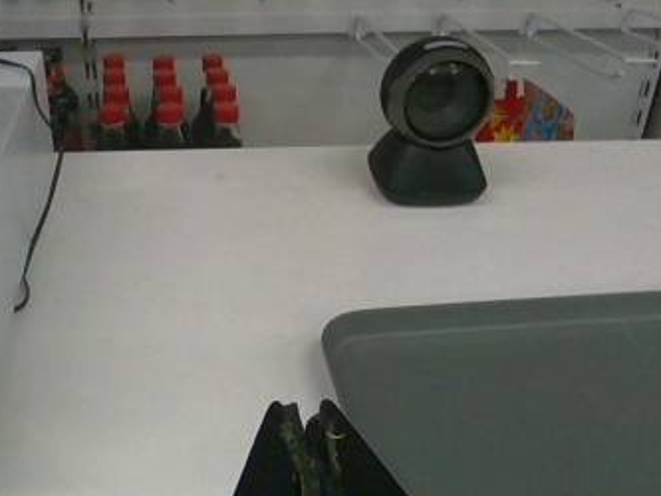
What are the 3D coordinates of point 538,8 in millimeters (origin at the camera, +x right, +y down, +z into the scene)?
(308, -360, 1246)

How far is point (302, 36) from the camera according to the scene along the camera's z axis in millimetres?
1201

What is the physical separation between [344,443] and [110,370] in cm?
42.4

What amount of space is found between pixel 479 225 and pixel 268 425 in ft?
1.97

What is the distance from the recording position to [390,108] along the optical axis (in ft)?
2.21

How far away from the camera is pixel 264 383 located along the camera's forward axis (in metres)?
0.49

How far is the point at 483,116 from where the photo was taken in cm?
68.7

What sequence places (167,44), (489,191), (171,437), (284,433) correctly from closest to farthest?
(284,433), (171,437), (489,191), (167,44)

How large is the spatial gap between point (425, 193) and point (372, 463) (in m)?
0.62

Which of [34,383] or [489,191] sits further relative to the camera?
[489,191]

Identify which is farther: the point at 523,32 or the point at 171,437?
the point at 523,32

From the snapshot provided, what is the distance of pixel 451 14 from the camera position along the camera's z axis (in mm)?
1223

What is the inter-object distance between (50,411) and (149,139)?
0.57 metres

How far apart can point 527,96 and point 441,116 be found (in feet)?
1.82

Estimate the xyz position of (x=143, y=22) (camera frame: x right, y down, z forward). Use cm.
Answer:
(-27.1, -32.9, 113.7)

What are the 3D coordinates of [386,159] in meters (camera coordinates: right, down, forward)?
(0.046, -0.077, 0.707)

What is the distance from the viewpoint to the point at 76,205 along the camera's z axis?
2.180 ft

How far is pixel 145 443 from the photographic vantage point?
43.5cm

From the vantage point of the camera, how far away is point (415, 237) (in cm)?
65.7

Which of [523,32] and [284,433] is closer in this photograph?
[284,433]

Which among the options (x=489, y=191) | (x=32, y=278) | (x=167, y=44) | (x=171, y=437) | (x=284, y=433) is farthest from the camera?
(x=167, y=44)

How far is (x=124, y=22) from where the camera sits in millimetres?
1132

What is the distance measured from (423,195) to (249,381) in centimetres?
27.6
